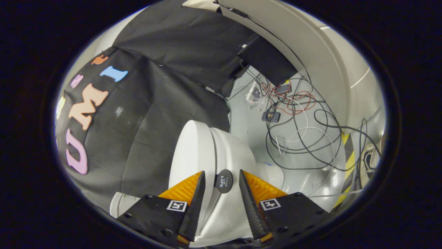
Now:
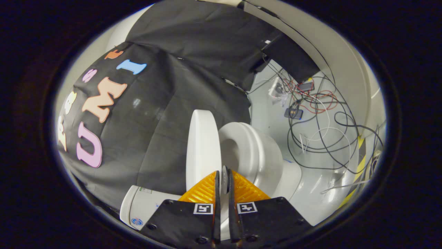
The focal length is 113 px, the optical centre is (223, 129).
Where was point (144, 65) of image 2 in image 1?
[125, 72]
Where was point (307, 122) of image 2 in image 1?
[285, 124]
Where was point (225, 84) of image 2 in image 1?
[205, 91]
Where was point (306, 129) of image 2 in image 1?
[284, 131]
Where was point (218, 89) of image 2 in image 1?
[197, 96]
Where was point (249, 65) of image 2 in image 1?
[229, 71]
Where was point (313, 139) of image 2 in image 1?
[292, 140]
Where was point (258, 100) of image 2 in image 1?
[236, 106]
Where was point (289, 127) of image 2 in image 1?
[267, 130]
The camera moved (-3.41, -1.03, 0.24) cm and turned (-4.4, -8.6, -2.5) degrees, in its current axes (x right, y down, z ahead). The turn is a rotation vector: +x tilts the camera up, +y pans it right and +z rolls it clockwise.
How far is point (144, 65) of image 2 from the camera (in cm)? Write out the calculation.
Match in image 1: (125, 72)
Lens distortion: too large to triangulate
Depth by eye: about 63.3 cm
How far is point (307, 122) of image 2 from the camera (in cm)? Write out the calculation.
Match in image 1: (285, 124)
Lens distortion: too large to triangulate
Depth by eye: about 45.9 cm
